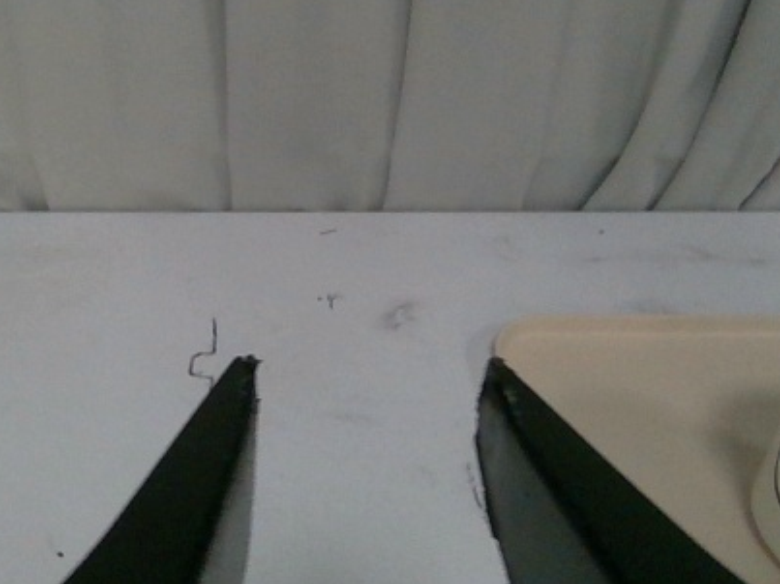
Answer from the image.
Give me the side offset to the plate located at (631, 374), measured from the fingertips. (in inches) 7.9 right
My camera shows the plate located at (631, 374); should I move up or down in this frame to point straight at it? down
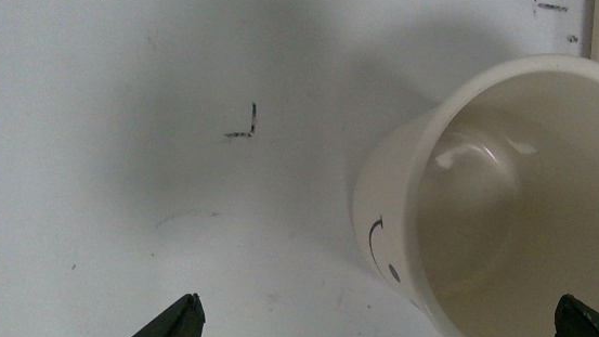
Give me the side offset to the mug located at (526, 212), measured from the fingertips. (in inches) 3.2 right
